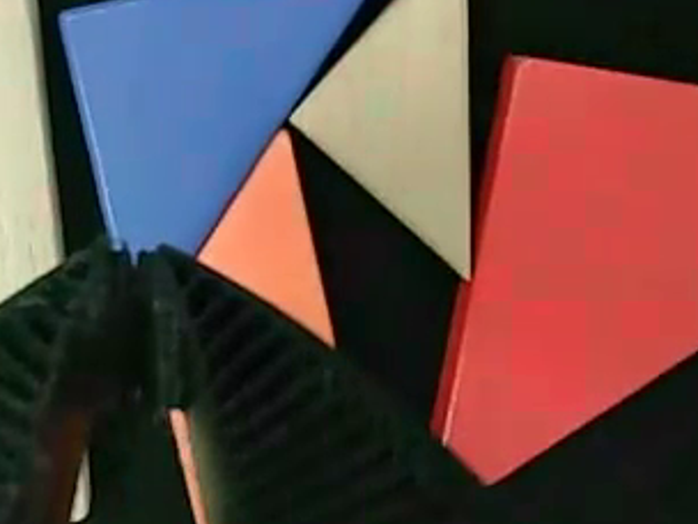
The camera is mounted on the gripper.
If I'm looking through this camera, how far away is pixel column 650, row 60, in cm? 15.5 centimetres
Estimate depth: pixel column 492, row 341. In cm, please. 15.6 centimetres
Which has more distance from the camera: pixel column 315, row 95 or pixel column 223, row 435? pixel column 315, row 95
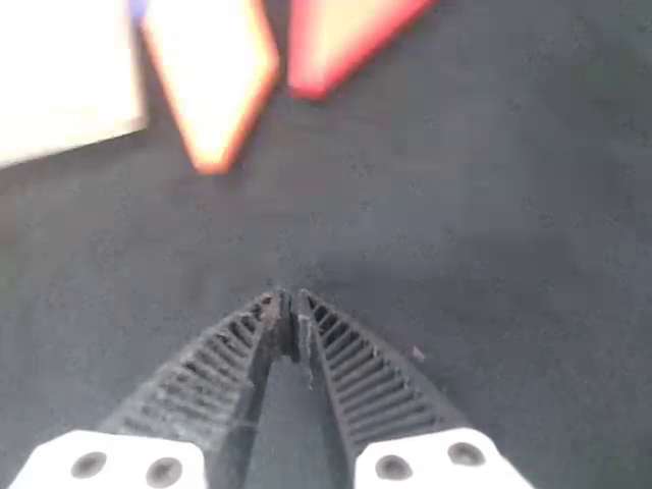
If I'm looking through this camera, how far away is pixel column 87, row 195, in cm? 15.5 centimetres
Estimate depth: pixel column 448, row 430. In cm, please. 8.1 centimetres
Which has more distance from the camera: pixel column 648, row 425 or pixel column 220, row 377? pixel column 648, row 425
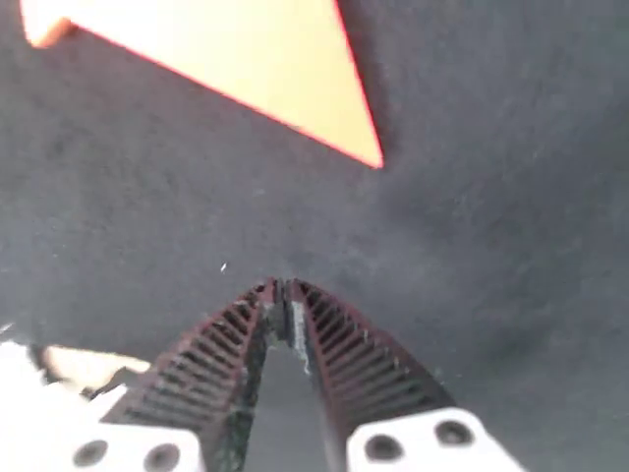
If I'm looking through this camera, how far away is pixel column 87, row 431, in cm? 7.4 centimetres
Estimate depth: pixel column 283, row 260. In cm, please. 16.3 centimetres
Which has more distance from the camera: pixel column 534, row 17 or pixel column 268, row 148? pixel column 268, row 148
